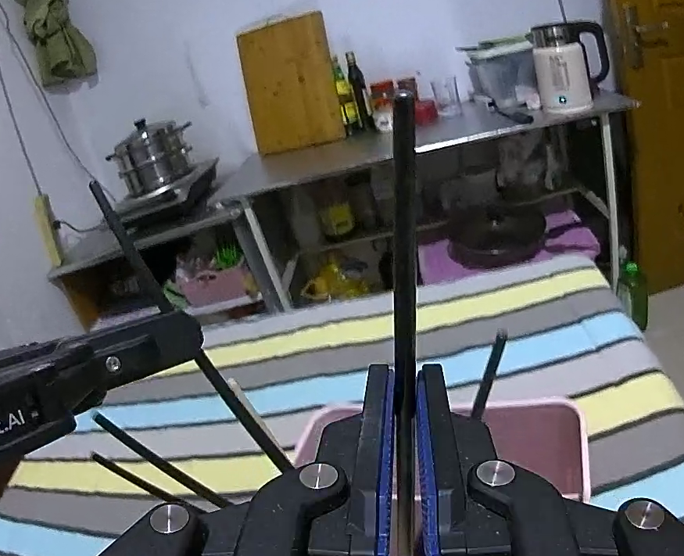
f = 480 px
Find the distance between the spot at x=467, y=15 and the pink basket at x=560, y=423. approx 153.3 cm
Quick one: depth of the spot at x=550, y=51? The spot at x=550, y=51 sits about 103.2 cm away.
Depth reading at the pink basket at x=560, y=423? 22.2 cm.
